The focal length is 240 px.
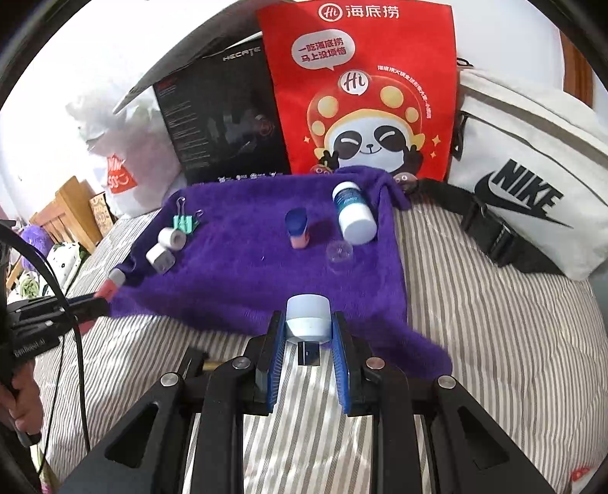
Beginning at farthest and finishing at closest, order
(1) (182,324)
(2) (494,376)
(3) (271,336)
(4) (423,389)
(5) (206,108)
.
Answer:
(5) (206,108) → (1) (182,324) → (2) (494,376) → (3) (271,336) → (4) (423,389)

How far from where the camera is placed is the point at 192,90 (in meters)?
0.27

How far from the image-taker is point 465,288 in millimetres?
190

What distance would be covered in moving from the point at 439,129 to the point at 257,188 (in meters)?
0.26

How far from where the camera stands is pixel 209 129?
0.32 metres

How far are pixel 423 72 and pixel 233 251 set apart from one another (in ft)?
1.04

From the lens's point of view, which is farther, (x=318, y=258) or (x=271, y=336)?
(x=318, y=258)

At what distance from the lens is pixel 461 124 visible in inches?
8.77

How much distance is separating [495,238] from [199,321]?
0.31 meters

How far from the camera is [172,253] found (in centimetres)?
29.0

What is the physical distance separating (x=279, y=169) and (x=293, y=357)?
280 mm

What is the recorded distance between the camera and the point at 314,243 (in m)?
0.26

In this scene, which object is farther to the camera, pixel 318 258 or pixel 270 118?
pixel 270 118

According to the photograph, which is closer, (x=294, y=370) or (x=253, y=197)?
(x=294, y=370)

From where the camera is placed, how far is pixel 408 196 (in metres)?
0.30

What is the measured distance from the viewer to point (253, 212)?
1.048ft

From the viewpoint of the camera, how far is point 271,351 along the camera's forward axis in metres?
0.08

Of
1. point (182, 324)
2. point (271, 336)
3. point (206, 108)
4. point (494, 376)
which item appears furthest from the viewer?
point (206, 108)

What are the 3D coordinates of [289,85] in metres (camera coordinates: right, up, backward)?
(-0.019, 0.203, -0.245)

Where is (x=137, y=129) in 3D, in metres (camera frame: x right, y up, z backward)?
(-0.286, 0.205, -0.292)

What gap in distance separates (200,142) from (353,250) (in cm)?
30.3

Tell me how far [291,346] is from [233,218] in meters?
0.20

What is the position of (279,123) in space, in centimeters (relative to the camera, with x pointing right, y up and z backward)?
(-3.5, 17.5, -29.9)
